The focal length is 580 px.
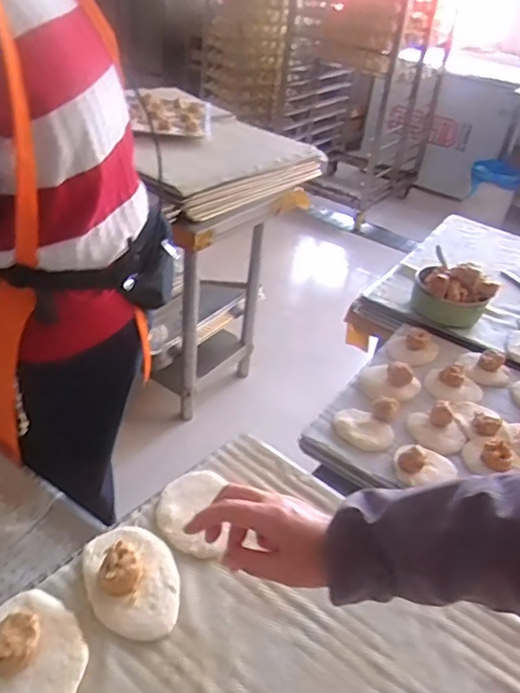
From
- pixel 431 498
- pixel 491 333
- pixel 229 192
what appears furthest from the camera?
pixel 229 192

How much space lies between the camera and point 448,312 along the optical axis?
1.068 meters

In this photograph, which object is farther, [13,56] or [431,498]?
[13,56]

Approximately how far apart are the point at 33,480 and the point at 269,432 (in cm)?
135.0

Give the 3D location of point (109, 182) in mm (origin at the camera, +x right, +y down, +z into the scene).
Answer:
(-210, -230, 807)

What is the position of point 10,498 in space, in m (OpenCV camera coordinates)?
(-0.386, 0.236, 0.896)

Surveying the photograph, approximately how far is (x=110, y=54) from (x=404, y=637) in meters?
0.823

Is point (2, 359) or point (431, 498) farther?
point (2, 359)

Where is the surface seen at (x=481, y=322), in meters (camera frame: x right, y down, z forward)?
(0.428, -0.047, 1.105)

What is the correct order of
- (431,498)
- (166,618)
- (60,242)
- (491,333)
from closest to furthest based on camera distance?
(431,498), (166,618), (60,242), (491,333)

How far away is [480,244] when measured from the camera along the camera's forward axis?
4.673 feet

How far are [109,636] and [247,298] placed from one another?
5.562ft

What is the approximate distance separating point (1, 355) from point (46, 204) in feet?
0.846

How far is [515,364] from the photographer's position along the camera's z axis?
1019 millimetres

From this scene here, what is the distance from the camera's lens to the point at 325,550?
47.1 centimetres

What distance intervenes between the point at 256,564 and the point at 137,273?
527 millimetres

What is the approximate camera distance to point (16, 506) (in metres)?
0.886

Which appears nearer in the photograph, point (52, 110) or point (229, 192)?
point (52, 110)

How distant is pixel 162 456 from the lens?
1924 mm

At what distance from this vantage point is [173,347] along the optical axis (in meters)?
1.873

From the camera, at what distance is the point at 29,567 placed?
814 mm

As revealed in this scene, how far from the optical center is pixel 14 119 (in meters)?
0.661

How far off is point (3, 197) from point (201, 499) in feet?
1.475
